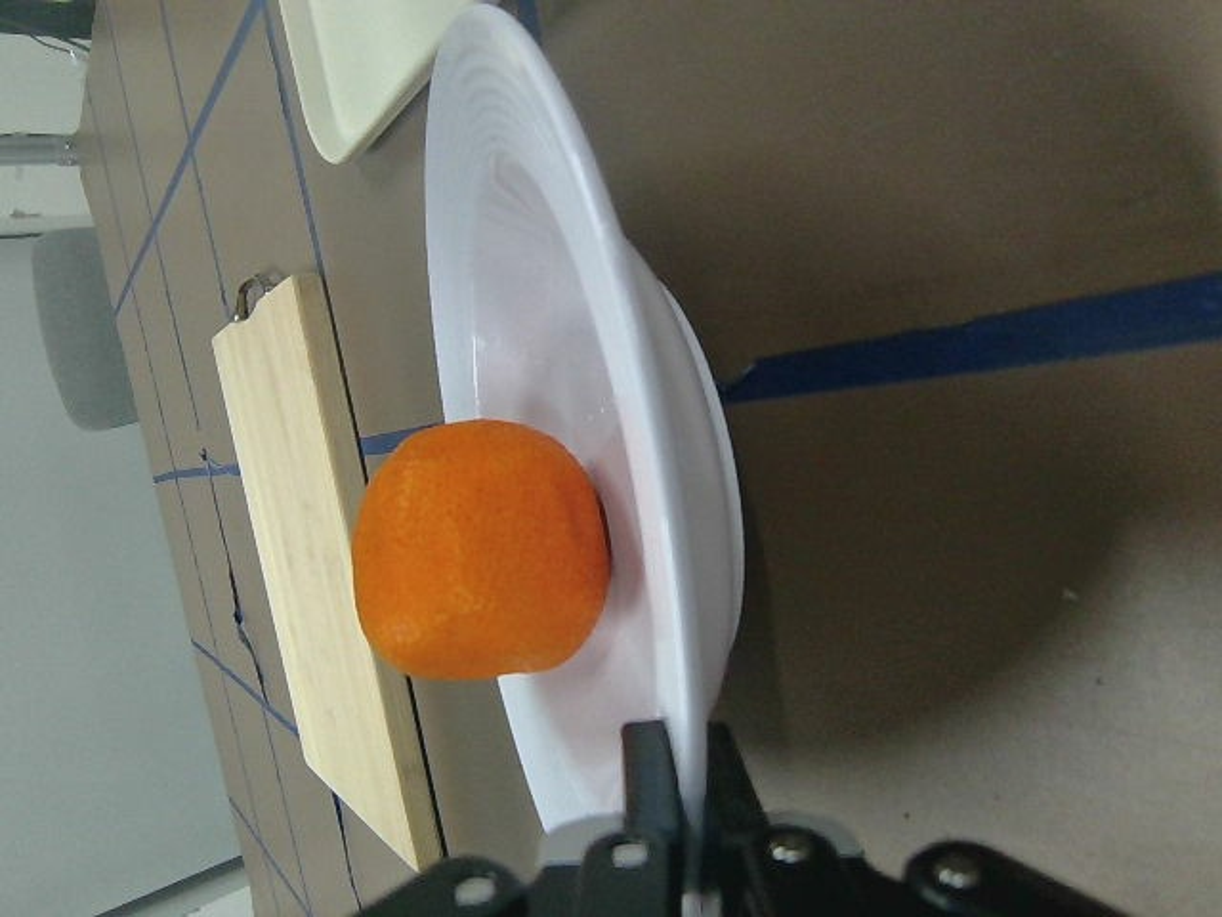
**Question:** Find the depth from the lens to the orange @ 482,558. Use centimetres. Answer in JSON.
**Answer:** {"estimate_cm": 19.8}

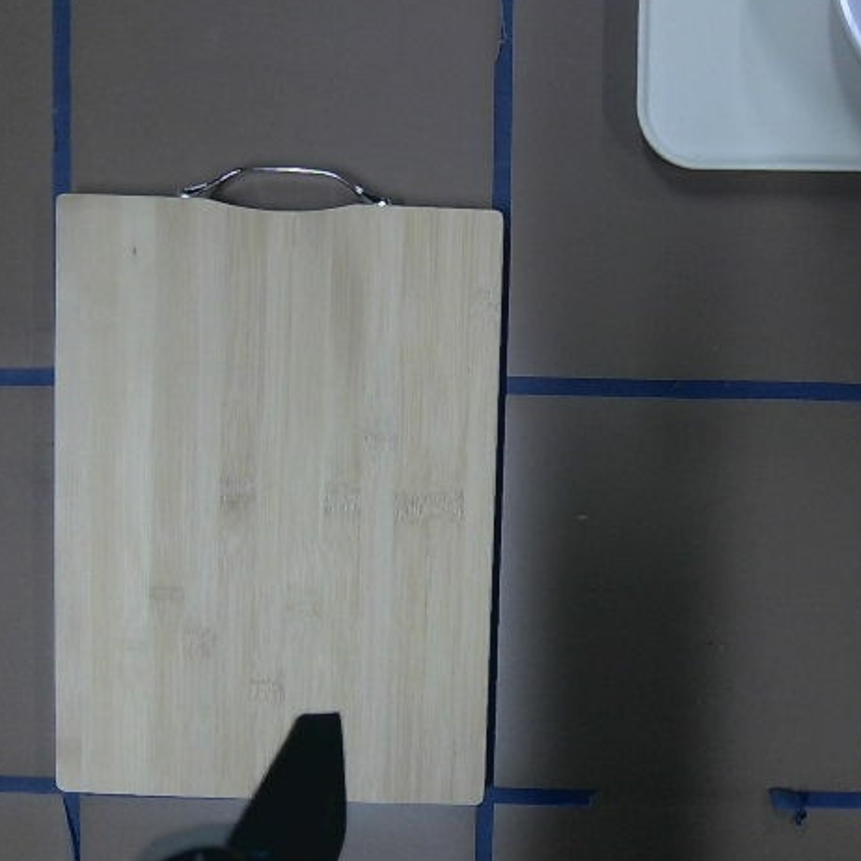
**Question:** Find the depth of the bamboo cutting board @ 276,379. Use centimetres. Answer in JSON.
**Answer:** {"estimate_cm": 46.5}

